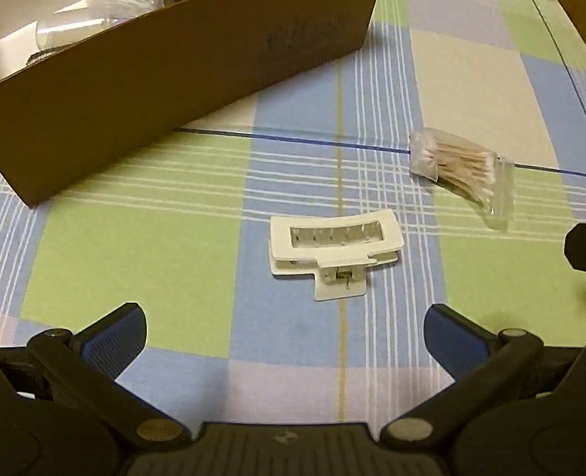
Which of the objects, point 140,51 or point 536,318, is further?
point 536,318

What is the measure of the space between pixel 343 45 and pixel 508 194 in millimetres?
201

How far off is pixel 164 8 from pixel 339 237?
0.182 meters

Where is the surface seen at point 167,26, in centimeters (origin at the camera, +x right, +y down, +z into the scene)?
(-7.8, -13.0, 23.3)

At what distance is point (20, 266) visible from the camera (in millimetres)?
263

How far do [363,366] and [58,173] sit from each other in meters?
0.250

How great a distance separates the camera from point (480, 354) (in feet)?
0.335

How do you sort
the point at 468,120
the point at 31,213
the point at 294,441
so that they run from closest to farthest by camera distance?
the point at 294,441 → the point at 31,213 → the point at 468,120

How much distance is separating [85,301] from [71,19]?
0.276m

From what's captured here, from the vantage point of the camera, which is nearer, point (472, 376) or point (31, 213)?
point (472, 376)

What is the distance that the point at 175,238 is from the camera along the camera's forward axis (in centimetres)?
28.9

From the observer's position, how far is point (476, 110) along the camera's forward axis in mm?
373

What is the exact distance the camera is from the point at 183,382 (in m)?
0.246

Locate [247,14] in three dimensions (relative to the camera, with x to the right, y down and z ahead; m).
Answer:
(-0.031, -0.154, 0.265)

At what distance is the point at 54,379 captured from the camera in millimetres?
76

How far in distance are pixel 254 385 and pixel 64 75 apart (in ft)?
0.715

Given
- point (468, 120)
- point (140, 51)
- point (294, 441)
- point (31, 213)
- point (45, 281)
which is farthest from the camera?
point (468, 120)

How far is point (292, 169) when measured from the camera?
324 mm

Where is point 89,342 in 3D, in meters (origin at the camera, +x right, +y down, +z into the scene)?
(-0.054, 0.028, 0.103)

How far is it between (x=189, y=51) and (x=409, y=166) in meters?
0.193

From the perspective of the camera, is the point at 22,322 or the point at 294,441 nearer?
the point at 294,441

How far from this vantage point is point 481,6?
0.461 metres

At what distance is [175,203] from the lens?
30.1cm
